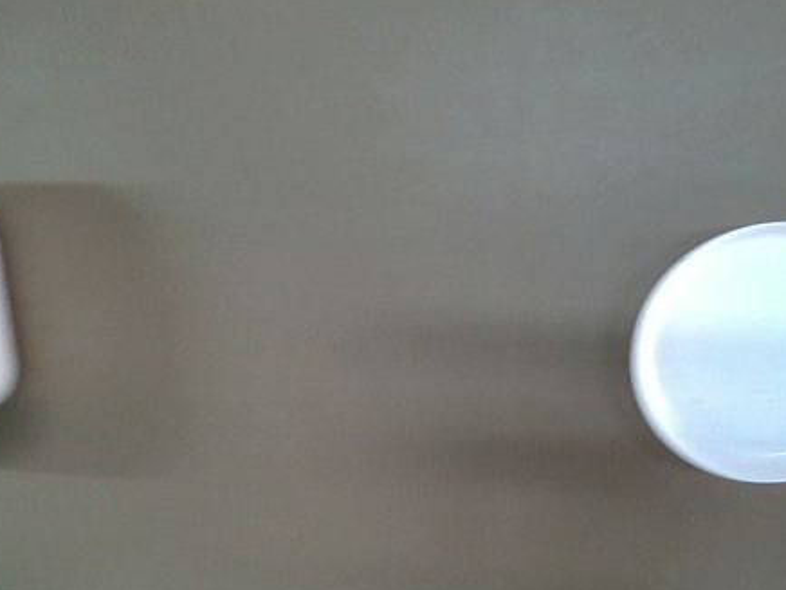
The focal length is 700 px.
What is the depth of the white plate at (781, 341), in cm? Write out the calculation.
Actual size ≈ 18.2 cm
Opposite edges: (778, 222), (778, 480)
Size in the image = 480 - 222 = 258 px
Depth = focal length * actual size / size in the image = 700 * 18.2 / 258 = 49.4 cm
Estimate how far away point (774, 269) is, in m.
0.48
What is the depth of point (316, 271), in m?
0.55
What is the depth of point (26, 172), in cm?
58.2
